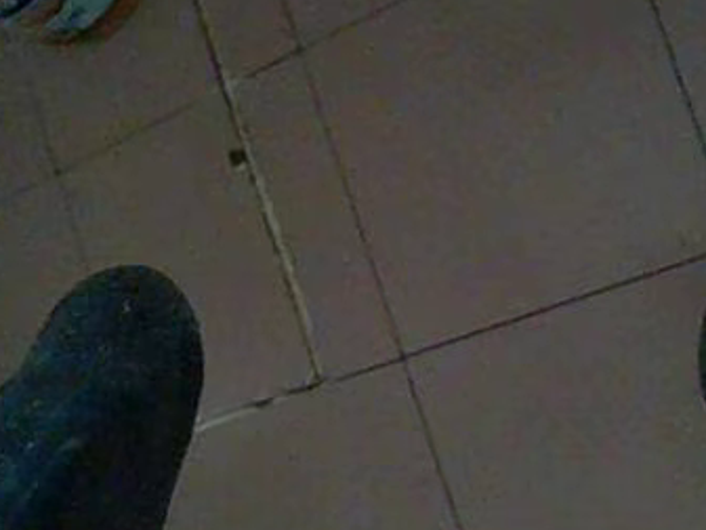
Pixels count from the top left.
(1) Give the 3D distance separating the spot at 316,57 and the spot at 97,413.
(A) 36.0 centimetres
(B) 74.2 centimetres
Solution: B
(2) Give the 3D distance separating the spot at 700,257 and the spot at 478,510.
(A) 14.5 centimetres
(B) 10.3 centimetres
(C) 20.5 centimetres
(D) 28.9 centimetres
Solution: D
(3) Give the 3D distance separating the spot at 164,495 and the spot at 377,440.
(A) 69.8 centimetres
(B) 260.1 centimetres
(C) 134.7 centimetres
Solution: A
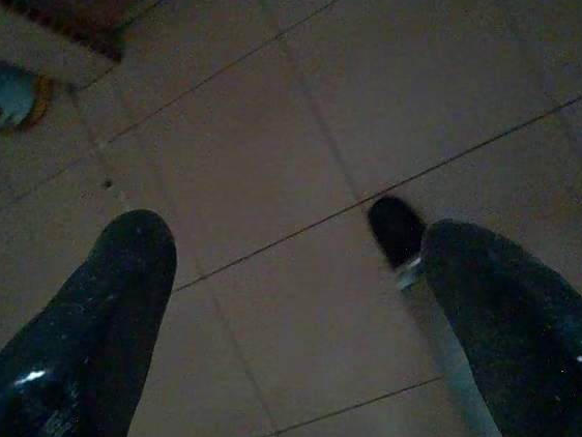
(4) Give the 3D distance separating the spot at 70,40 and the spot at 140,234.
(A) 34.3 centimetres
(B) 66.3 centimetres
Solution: B
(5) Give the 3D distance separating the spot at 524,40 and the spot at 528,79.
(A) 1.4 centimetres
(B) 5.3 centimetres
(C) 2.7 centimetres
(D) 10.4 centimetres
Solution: B
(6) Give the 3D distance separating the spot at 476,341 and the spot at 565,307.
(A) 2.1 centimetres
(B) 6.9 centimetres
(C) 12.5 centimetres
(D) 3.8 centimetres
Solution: A
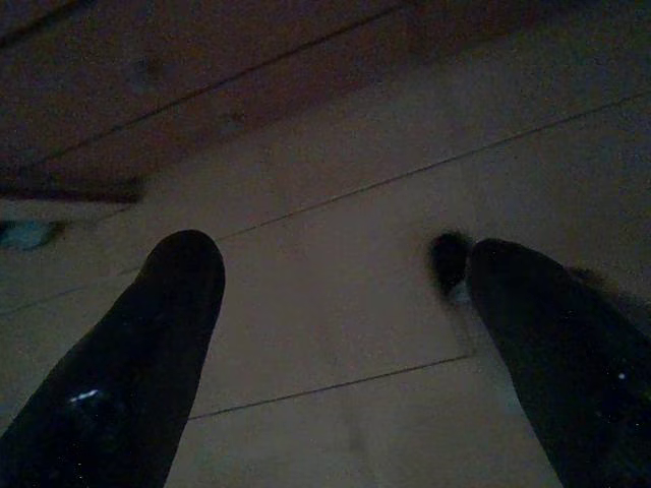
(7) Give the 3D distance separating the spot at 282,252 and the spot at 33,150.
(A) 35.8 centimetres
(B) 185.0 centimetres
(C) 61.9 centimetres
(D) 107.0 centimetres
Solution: A
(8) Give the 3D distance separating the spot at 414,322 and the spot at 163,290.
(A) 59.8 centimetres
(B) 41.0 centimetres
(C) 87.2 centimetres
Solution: A
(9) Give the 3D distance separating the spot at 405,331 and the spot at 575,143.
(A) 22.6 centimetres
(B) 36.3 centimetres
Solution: B
